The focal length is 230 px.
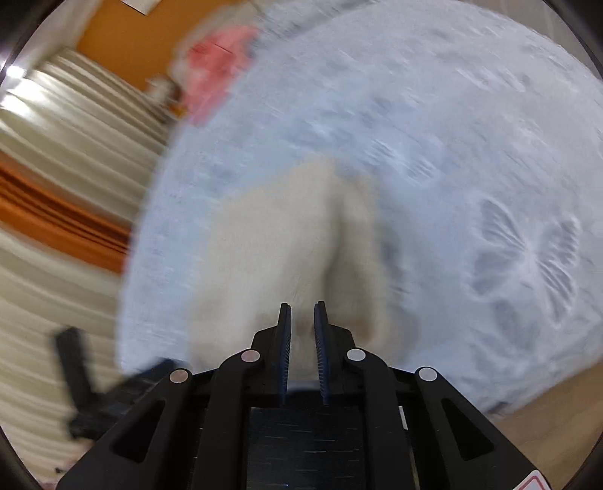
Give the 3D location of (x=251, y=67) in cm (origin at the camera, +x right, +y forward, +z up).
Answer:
(-28.2, 94.7, 101.3)

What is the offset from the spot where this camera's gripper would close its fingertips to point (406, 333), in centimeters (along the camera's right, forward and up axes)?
(9.4, 6.1, -3.7)

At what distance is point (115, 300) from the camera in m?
1.132

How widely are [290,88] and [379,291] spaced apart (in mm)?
584

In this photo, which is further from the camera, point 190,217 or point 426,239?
point 190,217

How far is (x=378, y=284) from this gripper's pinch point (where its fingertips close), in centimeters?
11.9

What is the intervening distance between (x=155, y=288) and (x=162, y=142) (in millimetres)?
1941

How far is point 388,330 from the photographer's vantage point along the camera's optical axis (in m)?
0.200

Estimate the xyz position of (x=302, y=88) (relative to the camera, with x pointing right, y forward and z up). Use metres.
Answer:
(-0.003, 0.484, 0.417)

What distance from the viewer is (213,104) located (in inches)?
36.34

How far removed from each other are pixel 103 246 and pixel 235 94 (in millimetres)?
1249

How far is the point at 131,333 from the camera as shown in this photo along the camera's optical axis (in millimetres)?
598

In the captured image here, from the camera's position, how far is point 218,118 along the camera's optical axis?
31.29 inches

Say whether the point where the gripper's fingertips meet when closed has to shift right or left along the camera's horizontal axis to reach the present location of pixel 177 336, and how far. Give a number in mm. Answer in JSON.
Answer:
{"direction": "left", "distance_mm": 253}

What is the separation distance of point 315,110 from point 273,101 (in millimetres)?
221

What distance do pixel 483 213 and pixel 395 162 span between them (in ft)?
0.425

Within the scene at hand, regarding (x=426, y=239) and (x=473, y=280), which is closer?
(x=473, y=280)

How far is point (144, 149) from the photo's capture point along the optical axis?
5.142ft

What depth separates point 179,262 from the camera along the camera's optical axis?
0.500 m

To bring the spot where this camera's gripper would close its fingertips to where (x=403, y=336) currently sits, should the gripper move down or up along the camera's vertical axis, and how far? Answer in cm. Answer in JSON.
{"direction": "down", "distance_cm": 4.0}

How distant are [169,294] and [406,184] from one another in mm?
528

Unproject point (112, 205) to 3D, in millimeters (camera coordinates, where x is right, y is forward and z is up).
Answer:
(-1395, 1246, 349)

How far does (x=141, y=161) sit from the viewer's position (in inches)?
60.19

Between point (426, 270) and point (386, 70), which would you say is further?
point (386, 70)

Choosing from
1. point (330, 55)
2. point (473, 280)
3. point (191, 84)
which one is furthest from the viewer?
point (191, 84)

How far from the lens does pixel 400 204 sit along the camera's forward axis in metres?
0.242

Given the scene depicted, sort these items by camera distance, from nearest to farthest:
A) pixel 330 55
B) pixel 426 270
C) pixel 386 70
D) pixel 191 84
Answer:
pixel 426 270 < pixel 386 70 < pixel 330 55 < pixel 191 84
